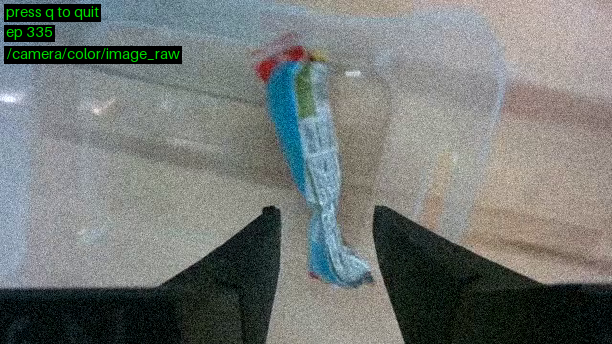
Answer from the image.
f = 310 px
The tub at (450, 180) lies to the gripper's right.
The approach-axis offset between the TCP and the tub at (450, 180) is 77 mm.
